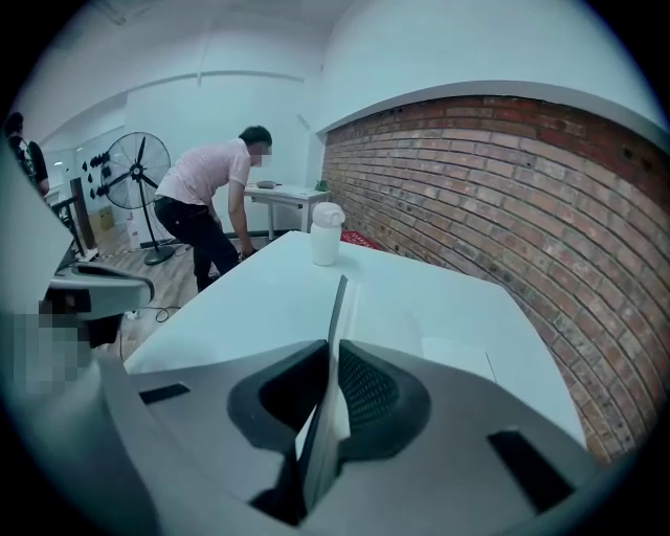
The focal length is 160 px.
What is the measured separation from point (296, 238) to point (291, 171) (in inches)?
70.05

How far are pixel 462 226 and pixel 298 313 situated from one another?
0.707 meters

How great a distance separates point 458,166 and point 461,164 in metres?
0.017

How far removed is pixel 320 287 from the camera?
11.90 inches

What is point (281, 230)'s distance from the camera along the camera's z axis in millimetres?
2126

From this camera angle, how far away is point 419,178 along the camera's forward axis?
2.302 feet

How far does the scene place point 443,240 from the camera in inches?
25.03

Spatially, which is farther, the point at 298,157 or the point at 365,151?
the point at 298,157

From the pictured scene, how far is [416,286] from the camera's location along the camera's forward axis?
347mm

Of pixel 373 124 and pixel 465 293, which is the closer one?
pixel 465 293

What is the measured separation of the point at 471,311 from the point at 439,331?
0.471ft

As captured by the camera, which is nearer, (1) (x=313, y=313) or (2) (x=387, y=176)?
(1) (x=313, y=313)

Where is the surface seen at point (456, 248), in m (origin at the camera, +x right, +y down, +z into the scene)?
(0.529, -0.069, 0.579)

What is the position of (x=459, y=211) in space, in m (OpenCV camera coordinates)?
(0.529, -0.223, 0.549)

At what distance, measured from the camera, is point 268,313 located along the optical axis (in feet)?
0.757

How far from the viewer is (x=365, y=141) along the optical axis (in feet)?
3.383

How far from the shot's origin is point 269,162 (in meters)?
1.675

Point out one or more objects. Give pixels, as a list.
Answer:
- cover (336, 325)
